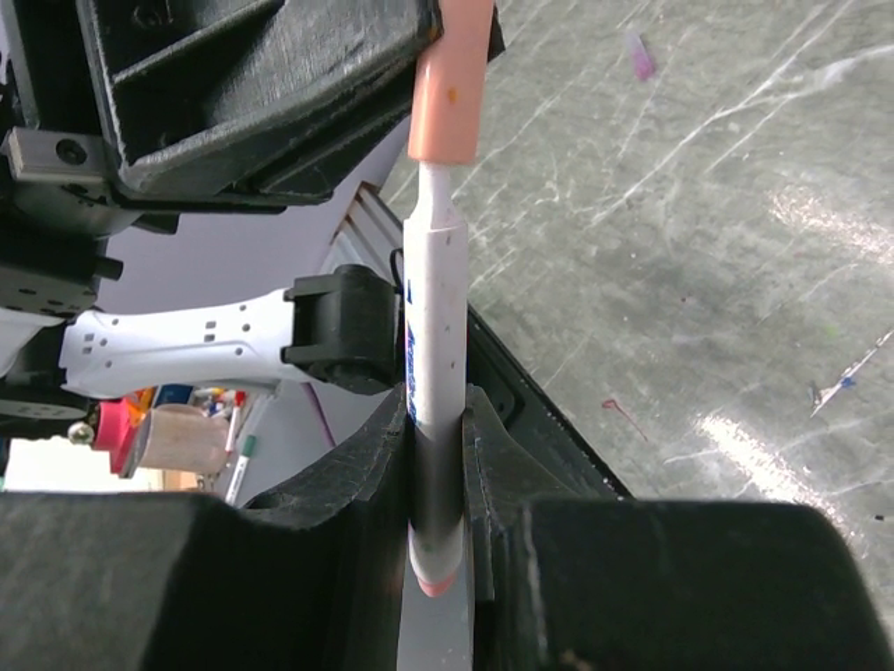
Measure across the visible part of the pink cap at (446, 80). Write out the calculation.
True size ≈ 1.1 cm
Opposite edges: (416, 77), (483, 85)
Apparent size = √((483 − 416)² + (85 − 77)²) = 67 px
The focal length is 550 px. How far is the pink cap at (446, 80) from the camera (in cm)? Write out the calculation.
Distance = focal length × true size ÷ apparent size = 550 × 1.1 ÷ 67 = 9.0 cm
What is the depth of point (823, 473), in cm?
27.1
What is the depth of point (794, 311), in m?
0.296
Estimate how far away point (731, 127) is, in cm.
34.2
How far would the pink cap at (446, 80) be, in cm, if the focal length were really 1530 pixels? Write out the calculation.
Distance = focal length × true size ÷ apparent size = 1530 × 1.1 ÷ 67 = 25.1 cm
